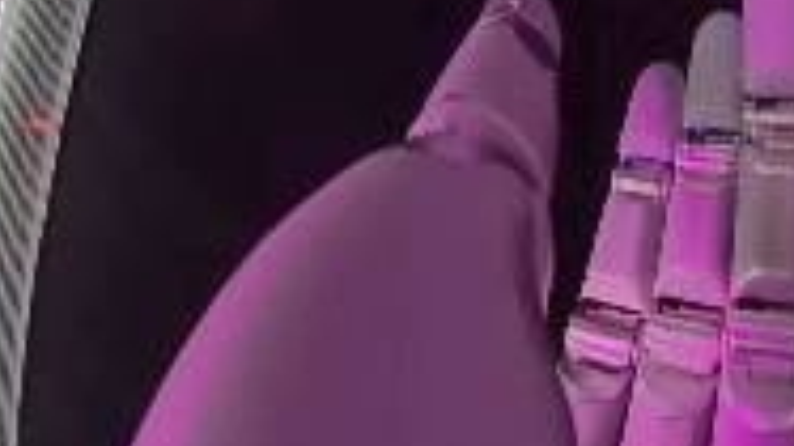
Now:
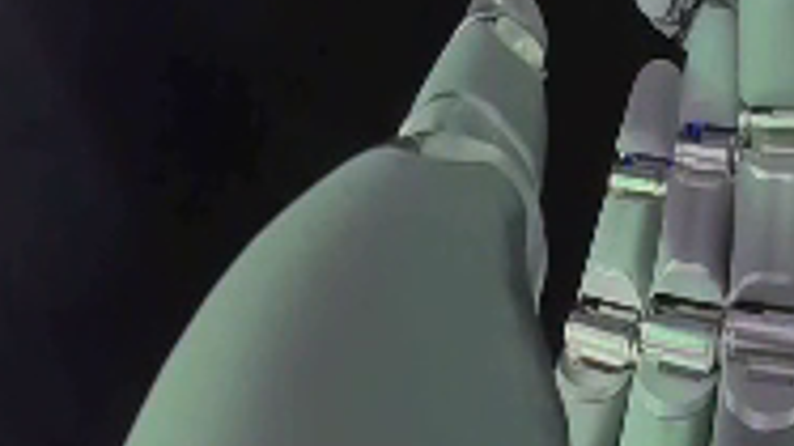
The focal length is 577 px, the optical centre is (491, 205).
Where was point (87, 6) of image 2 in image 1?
[192, 105]
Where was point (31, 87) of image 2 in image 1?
[152, 195]
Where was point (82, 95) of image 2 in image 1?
[203, 191]
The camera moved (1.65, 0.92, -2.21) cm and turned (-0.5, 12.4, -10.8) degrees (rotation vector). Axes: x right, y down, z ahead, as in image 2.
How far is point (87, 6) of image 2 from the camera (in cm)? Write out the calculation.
Match in image 1: (192, 105)
Lens distortion: too large to triangulate
Depth by eye ≈ 79.8 cm
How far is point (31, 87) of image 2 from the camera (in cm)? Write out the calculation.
Match in image 1: (152, 195)
Lens distortion: too large to triangulate
Depth by eye ≈ 79.8 cm
